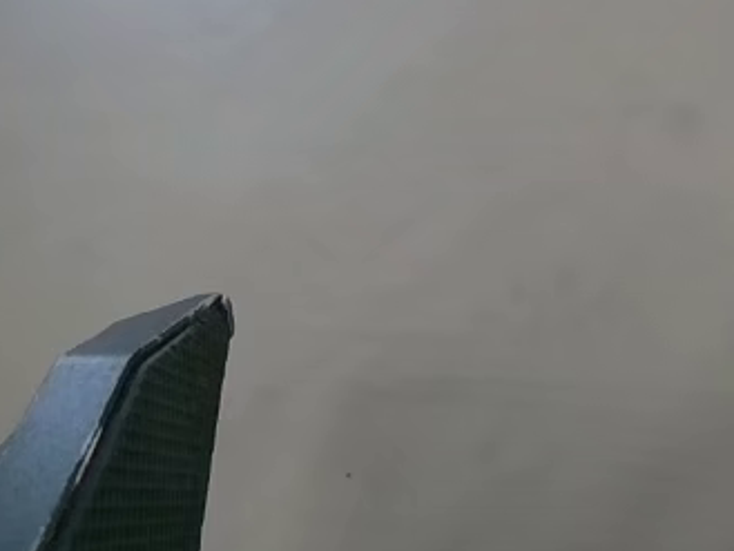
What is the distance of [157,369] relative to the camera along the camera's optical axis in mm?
80

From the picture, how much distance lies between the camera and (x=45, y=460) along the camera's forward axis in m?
0.067

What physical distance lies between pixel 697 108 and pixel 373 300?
6.6cm

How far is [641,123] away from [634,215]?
21mm

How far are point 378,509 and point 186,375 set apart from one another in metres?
0.038

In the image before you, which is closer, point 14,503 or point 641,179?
point 14,503

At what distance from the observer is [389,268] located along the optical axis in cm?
14.6

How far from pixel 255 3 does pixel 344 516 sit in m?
0.132

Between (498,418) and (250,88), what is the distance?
0.097 metres

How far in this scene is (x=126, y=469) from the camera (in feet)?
0.234

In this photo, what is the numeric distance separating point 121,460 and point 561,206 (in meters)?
0.094

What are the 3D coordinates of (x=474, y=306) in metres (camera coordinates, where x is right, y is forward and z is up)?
(0.017, 0.137, -0.005)

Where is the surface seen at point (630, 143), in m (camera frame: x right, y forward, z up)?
(0.045, 0.149, 0.023)

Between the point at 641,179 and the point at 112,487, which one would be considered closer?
the point at 112,487

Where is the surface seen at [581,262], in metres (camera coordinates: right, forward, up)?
(0.034, 0.137, 0.002)

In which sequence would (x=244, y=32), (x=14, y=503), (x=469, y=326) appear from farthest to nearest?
(x=244, y=32) → (x=469, y=326) → (x=14, y=503)

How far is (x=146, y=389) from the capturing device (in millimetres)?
77

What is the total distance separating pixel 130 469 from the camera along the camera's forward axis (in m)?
0.073

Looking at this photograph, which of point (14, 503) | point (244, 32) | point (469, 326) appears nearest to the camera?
point (14, 503)

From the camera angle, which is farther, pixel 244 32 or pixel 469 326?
pixel 244 32

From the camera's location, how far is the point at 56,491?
64mm

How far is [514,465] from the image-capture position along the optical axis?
0.377 feet

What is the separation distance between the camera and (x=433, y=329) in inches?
5.36
